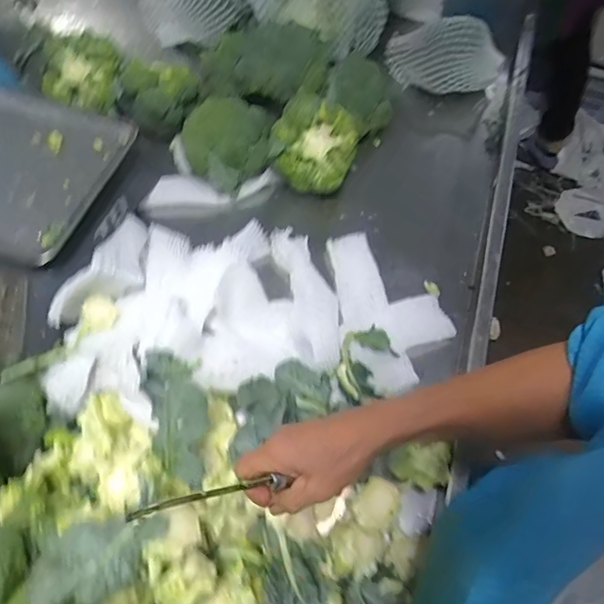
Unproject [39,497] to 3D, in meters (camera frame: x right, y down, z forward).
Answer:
(-0.240, 0.179, 0.426)

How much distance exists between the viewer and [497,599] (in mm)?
272

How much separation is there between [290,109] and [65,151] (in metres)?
0.31

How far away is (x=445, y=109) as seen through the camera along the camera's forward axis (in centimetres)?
85.6

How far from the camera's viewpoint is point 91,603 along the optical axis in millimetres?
369

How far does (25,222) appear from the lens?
22.26 inches

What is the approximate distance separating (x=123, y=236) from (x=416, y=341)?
1.344ft

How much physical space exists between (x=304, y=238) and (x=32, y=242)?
34.7 centimetres

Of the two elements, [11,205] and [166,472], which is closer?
[166,472]

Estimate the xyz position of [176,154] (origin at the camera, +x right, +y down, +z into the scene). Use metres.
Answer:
(-0.195, -0.228, 0.735)

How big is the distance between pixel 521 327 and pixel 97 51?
137.4 centimetres

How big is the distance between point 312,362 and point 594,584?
1.223 ft

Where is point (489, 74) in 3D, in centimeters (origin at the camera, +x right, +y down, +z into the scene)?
(32.0, -38.8, 81.7)

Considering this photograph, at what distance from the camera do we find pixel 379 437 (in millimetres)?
370

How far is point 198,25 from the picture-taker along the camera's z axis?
810mm

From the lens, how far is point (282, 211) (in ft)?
2.46

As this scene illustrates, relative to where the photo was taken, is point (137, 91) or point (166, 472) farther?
point (137, 91)

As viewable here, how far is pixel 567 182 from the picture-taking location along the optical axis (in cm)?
182.7

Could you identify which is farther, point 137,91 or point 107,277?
point 137,91

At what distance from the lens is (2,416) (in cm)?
48.7

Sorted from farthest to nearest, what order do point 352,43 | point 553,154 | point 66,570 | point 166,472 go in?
point 553,154 → point 352,43 → point 166,472 → point 66,570

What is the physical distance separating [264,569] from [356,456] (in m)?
0.17

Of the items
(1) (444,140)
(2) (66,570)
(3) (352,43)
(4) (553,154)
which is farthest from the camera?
(4) (553,154)
